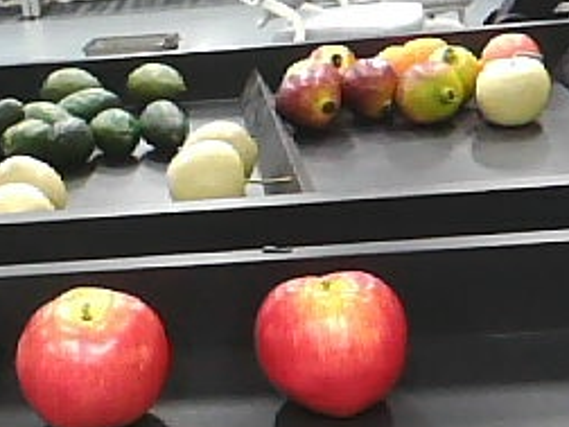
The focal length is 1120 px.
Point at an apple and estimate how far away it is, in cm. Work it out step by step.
Pixel: (93, 353)
Opposite edges: (16, 361), (170, 361)
Size in the image = 170 - 16 = 154 px
True size ~ 9.9 cm
Depth = focal length * true size / size in the image = 1120 * 9.9 / 154 = 72.0 cm
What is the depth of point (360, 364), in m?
0.691
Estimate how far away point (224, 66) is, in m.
1.593
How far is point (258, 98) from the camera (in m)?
1.434
